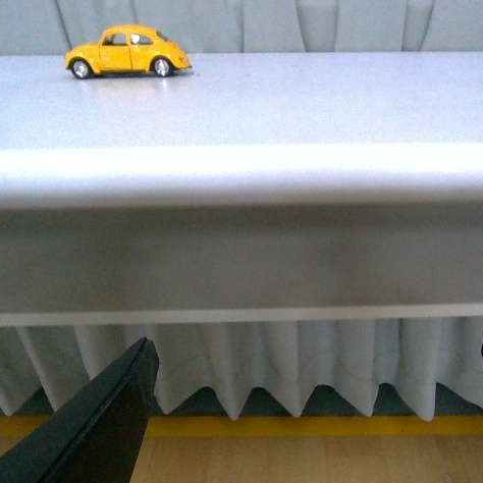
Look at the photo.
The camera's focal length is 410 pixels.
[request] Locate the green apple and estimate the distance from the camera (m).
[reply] There isn't a green apple in this view.
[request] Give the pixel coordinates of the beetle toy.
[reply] (129, 51)
